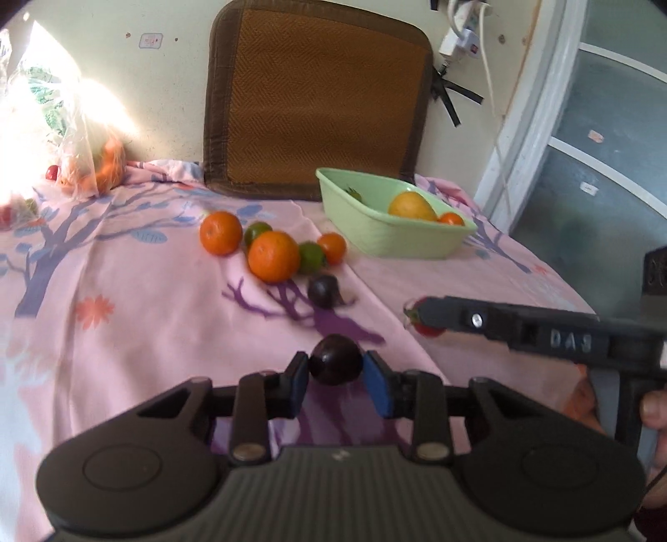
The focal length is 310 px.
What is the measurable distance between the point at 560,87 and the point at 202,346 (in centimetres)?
80.8

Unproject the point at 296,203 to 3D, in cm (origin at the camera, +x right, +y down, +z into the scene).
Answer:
(-5.9, -11.3, 40.9)

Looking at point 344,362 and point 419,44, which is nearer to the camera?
point 344,362

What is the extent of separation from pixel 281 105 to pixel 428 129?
30.8cm

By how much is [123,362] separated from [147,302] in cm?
5.5

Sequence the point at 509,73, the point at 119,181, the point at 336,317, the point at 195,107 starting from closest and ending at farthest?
the point at 336,317 < the point at 119,181 < the point at 195,107 < the point at 509,73

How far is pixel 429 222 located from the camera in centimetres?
30.3

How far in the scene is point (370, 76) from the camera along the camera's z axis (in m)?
0.425

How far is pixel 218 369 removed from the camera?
16.4cm

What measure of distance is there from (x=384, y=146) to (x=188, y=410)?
541 mm

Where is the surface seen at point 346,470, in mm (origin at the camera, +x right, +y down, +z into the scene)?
(1, 36, 53)

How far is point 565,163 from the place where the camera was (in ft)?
1.671

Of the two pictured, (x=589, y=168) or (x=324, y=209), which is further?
(x=589, y=168)

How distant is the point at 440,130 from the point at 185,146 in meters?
0.490

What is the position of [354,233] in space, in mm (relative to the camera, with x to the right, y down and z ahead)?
(15, -57, 329)

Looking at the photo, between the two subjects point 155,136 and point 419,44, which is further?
point 419,44

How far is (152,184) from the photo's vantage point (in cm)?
36.5

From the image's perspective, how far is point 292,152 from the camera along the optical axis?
46.1 cm

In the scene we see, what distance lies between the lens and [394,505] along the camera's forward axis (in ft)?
0.146

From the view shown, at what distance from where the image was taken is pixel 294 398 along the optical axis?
4.17 inches

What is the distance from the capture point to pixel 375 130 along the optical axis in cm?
49.1

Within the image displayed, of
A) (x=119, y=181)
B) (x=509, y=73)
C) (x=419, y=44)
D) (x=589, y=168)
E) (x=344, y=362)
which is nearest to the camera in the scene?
(x=344, y=362)

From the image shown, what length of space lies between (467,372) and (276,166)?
0.408 meters
